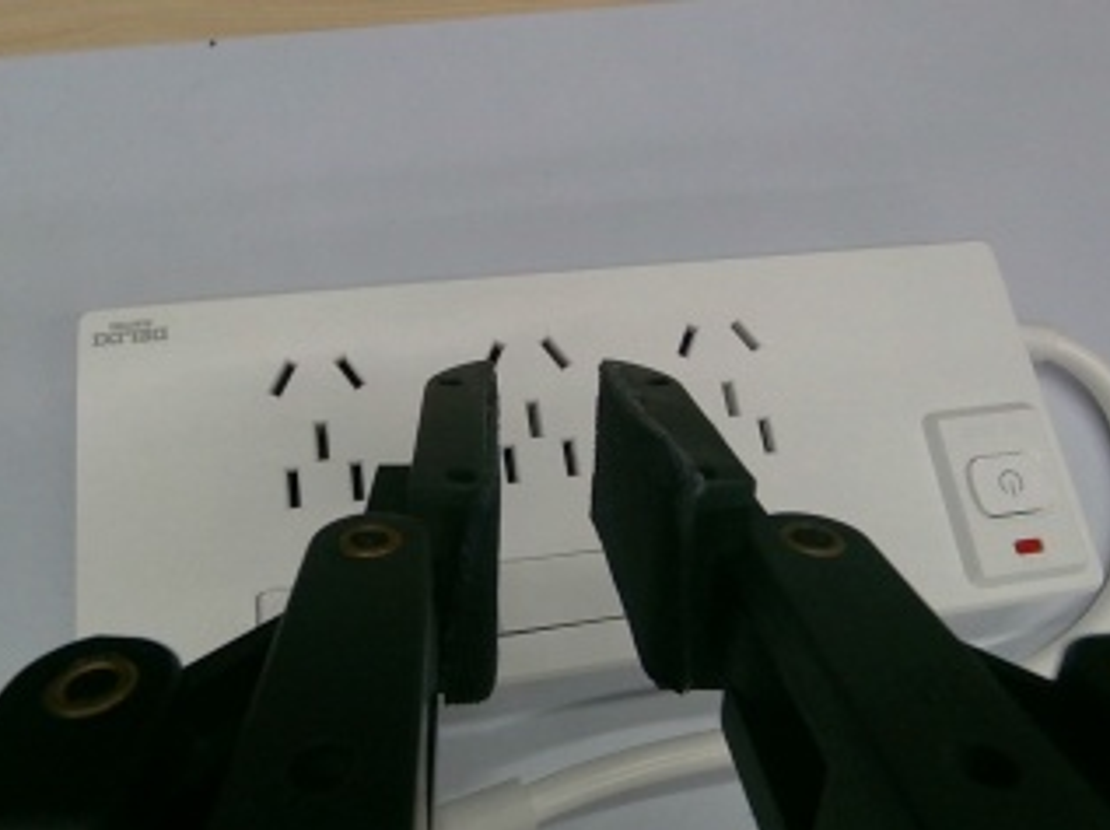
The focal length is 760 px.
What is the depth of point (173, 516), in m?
0.148
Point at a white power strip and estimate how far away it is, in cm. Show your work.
Position in the image: (845, 358)
Edge pixels: (564, 276), (595, 667)
Size in pixels = √((595 − 564)² + (667 − 276)²) = 392 px
True size ≈ 8.4 cm
Depth = focal length × true size ÷ size in pixels = 760 × 8.4 ÷ 392 = 16.3 cm
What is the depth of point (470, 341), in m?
0.164
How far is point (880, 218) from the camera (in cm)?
21.2
